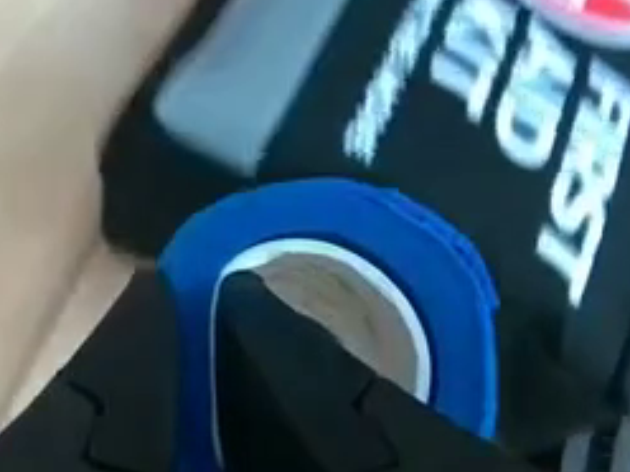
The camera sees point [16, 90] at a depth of 236 mm.
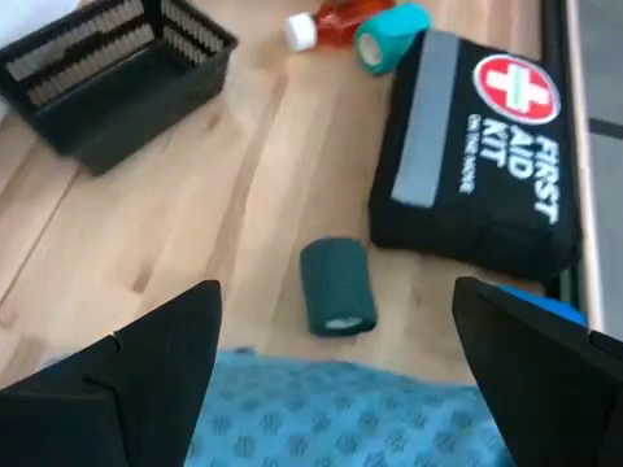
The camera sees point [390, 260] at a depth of 308 mm.
